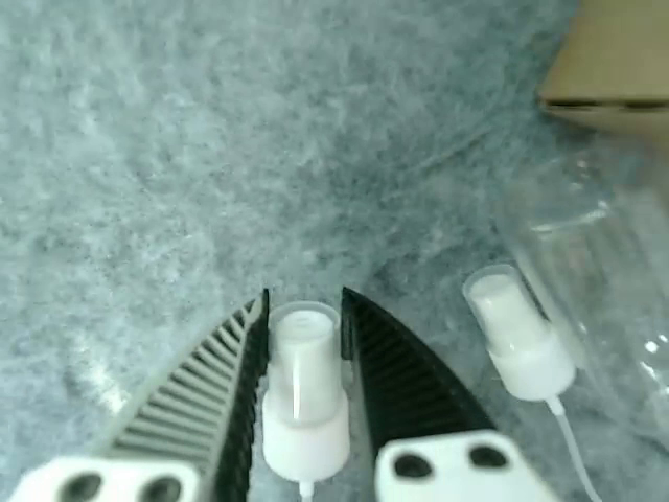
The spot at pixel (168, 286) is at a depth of 15.9 cm.
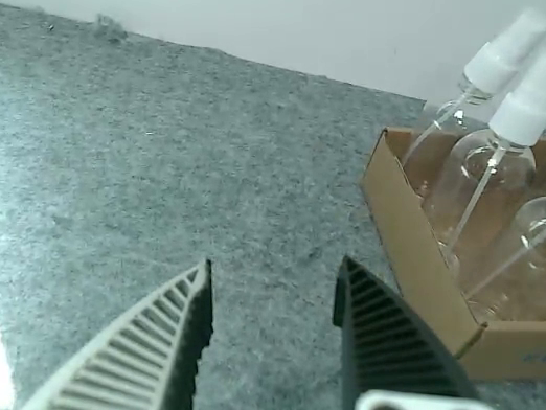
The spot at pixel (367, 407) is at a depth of 7.4 cm.
